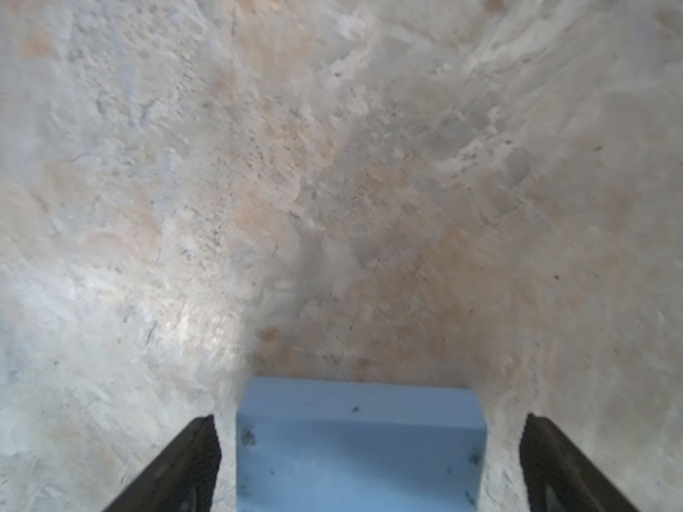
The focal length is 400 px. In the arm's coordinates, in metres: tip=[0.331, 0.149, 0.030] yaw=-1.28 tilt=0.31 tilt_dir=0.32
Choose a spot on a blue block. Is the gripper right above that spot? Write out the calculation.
Blue block: at (353, 454)
Where the gripper would land: (362, 440)
Error right in the picture ≈ -0.002 m
Error up in the picture ≈ -0.004 m
Picture right, in the arm's axes = (cos(yaw), sin(yaw)) = (cos(-1.28), sin(-1.28)) = (0.287, -0.958)
Picture up, in the arm's axes = (-sin(yaw), cos(yaw)) = (0.958, 0.287)
Move = error right * picture right + error up * picture up = -0.002 * (0.287, -0.958) + (-0.004) * (0.958, 0.287) = (-0.004, 0.001) m
New position = tip + move = (0.331, 0.149) + (-0.004, 0.001) = (0.327, 0.150) m
Distance to move = sqrt((-0.004)^2 + 0.001^2) = 0.004 m
Lined up (within 0.02 m)? 0.004 < 0.02, so yes
